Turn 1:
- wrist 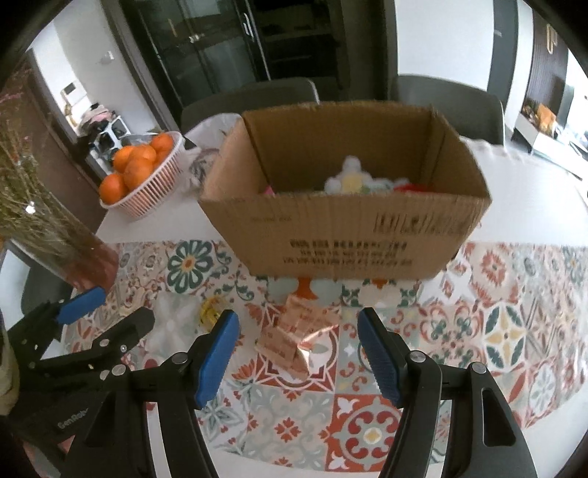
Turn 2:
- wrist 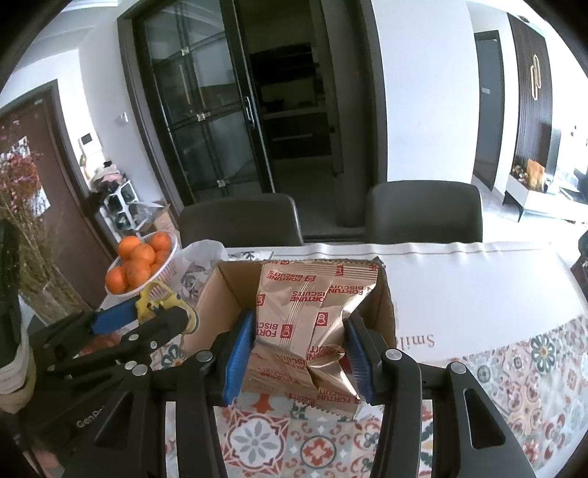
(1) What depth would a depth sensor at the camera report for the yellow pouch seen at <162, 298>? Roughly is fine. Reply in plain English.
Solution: Roughly 146 mm.
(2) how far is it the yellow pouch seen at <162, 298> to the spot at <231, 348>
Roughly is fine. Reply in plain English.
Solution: It comes to 99 mm.
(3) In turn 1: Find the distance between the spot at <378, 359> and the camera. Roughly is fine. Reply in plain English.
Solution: Roughly 86 mm.
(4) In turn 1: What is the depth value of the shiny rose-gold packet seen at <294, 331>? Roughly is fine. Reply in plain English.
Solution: Close to 216 mm.
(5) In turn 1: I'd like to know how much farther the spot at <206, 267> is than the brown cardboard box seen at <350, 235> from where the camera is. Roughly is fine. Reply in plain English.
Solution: The spot at <206, 267> sits 134 mm further back.
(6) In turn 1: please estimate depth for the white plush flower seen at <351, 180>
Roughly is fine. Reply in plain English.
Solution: Around 260 mm.
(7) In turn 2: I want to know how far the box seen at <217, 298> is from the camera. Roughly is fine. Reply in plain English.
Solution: It's about 316 mm away.
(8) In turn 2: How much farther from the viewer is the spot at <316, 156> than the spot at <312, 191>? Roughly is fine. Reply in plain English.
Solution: 591 mm more distance.
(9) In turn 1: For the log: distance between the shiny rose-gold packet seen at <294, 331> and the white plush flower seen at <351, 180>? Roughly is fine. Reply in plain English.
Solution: 185 mm or so.
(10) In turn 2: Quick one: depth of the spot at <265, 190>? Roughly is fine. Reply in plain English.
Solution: Looks like 1507 mm.
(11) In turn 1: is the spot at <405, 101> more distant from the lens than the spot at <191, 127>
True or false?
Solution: False.
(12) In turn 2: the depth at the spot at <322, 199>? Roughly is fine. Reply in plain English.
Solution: It's 2155 mm away.
